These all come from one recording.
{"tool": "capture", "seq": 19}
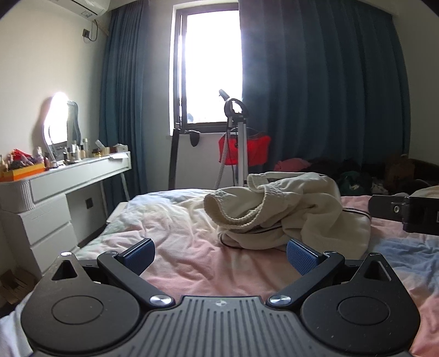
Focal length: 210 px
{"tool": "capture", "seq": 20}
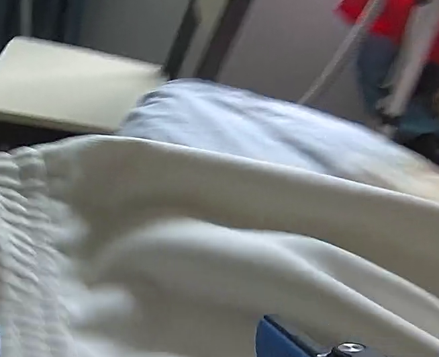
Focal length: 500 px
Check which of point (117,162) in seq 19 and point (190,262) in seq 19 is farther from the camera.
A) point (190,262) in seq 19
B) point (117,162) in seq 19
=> B)
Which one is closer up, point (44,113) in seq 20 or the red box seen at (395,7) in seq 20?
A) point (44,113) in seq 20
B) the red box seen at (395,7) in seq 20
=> A)
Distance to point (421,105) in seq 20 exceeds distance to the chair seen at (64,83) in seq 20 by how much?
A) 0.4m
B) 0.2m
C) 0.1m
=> A)
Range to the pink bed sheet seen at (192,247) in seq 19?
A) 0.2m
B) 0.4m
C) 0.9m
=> B)
